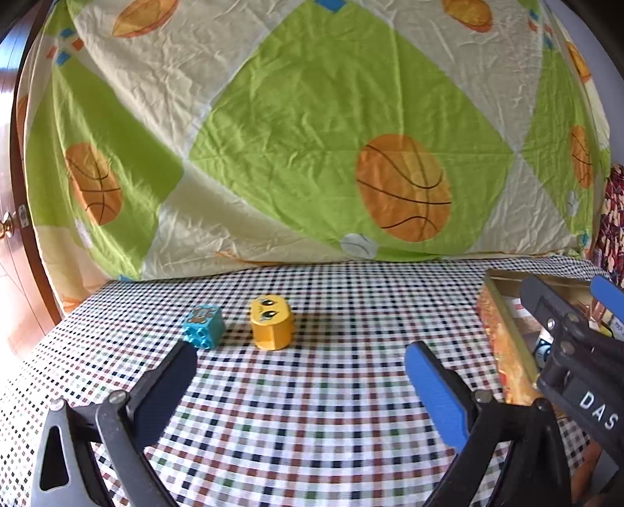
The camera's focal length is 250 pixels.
Between the small blue brick near [203, 326] and point [321, 474], the distance is 17.8 centimetres.
Between point [123, 256] and point [451, 187], the distance is 55.0 centimetres.
Between point [217, 432] and point [209, 128], the distance is 35.3 centimetres.
